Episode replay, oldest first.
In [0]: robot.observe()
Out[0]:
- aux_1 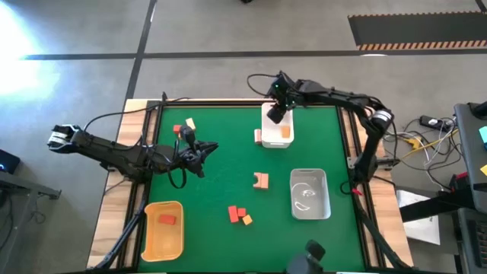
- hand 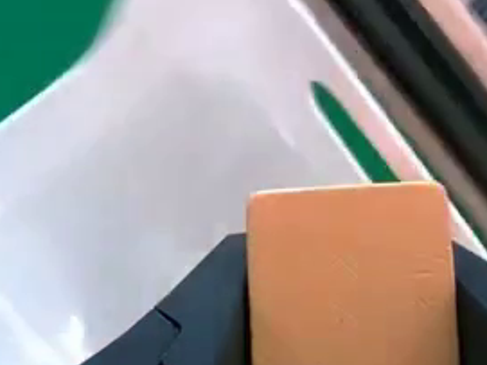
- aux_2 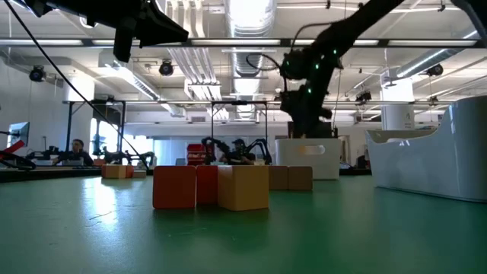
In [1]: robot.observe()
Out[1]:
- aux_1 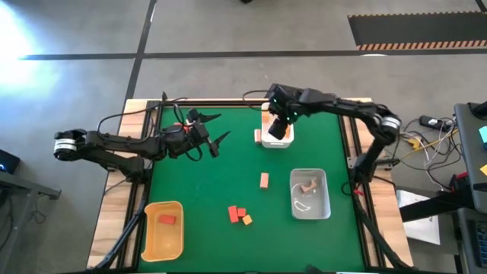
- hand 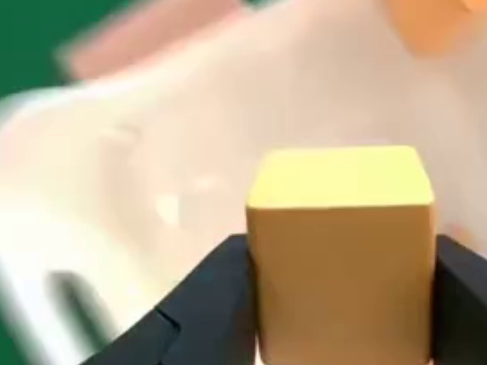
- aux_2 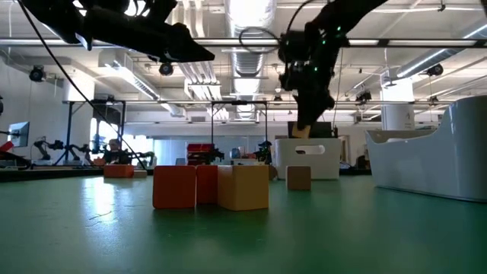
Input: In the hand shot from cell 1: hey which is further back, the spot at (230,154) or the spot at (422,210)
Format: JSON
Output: {"value": "spot at (230,154)"}
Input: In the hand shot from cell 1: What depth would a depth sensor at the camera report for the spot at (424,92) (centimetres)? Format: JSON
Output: {"value_cm": 22}
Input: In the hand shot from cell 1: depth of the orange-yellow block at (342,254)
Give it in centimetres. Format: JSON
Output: {"value_cm": 9}
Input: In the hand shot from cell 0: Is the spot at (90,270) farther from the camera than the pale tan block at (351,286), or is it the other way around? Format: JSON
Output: {"value": "spot at (90,270)"}
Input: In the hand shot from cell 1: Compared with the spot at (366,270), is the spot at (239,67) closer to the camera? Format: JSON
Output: {"value": false}
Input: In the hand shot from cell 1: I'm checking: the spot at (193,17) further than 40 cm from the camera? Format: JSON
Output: {"value": false}
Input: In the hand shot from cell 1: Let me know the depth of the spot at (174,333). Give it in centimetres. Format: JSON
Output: {"value_cm": 7}
